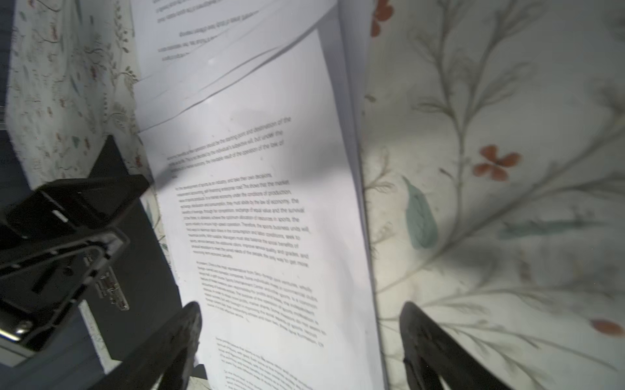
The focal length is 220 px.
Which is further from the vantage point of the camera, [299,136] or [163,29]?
[163,29]

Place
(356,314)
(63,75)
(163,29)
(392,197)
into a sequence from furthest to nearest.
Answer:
(63,75) → (163,29) → (356,314) → (392,197)

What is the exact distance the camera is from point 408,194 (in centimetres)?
10.6

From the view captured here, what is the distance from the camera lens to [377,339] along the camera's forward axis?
13.2 cm

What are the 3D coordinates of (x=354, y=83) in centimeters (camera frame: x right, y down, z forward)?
(2.6, -4.9, 10.8)

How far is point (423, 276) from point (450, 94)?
0.08 meters

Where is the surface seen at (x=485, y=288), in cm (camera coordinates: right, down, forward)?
(8.2, 4.2, 9.8)

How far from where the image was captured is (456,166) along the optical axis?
0.09m

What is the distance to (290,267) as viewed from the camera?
15.6cm

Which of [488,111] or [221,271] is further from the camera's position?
[221,271]

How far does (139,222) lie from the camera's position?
27.6 centimetres

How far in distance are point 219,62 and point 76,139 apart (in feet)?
1.10

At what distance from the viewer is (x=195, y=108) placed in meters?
0.17

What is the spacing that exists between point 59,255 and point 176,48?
15.2cm

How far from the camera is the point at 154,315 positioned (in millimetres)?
320

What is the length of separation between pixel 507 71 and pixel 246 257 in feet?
0.59

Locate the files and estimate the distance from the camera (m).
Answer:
[253,169], 0.154 m

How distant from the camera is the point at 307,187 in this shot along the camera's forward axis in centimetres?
13.4
